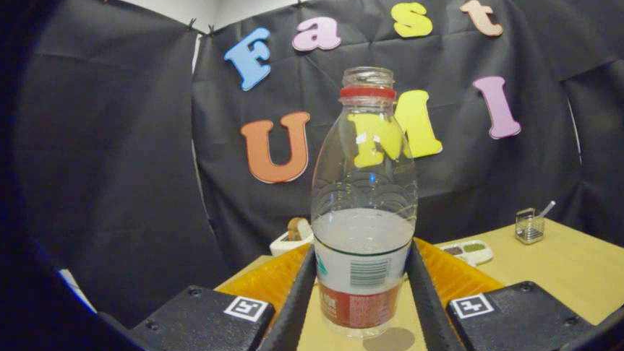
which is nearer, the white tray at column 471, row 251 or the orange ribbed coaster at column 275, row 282 orange ribbed coaster
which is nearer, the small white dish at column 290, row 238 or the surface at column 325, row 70 small white dish at column 290, row 238
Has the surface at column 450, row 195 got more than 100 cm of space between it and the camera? no
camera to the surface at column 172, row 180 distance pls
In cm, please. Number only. 90.8
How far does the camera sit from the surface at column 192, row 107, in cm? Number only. 104.6
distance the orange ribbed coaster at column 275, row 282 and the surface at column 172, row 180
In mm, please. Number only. 999
